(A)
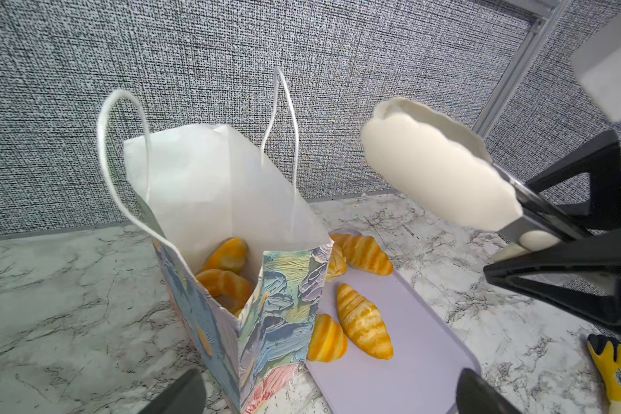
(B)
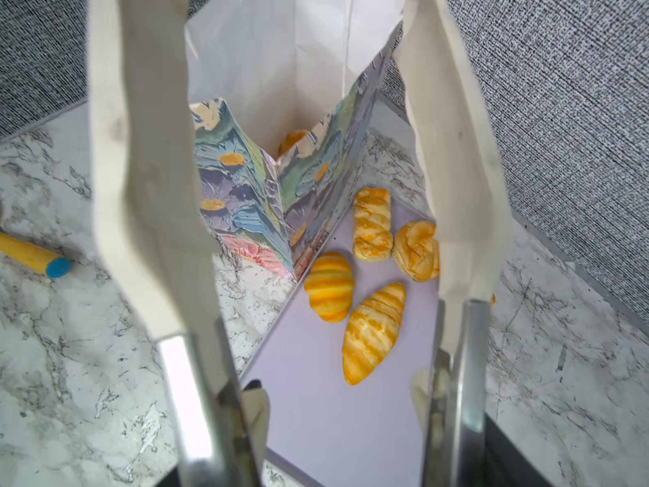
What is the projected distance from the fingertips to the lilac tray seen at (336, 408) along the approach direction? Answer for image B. 16.6 centimeters
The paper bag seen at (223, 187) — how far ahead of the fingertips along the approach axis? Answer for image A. 28.6 centimeters
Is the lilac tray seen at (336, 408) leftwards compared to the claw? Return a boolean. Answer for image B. True
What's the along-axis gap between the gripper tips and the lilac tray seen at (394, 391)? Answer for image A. 19.5 centimeters
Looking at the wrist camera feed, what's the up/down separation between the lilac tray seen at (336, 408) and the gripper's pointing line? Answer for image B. 25.7 centimeters down
